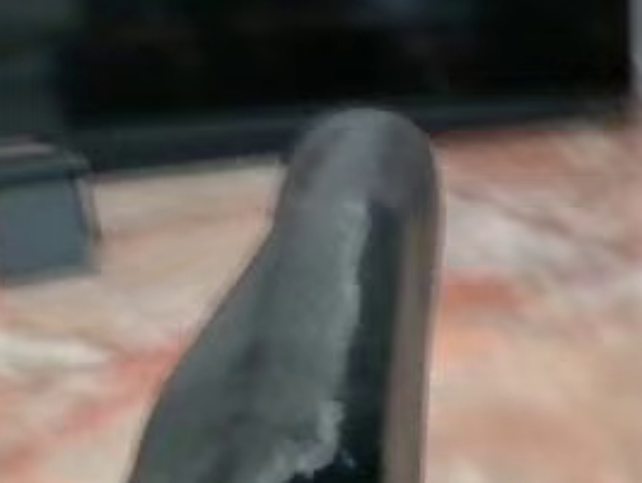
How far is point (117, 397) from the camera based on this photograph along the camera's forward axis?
51.2 centimetres

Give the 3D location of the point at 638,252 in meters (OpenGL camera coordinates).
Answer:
(0.210, -0.007, -0.622)

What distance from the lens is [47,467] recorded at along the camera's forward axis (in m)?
0.46

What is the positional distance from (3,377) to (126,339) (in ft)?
0.22

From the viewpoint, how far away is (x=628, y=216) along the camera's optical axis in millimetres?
692

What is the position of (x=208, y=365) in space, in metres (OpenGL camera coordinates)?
(-0.007, -0.008, -0.067)

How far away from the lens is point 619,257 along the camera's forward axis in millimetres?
617

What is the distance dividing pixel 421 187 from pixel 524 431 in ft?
1.21

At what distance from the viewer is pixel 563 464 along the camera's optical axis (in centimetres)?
40.6

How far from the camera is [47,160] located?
27.32 inches

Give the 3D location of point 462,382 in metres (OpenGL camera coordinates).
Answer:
(0.071, -0.070, -0.485)

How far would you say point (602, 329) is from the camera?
1.706 ft

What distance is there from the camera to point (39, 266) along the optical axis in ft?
2.26

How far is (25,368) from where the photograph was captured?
1.834 ft
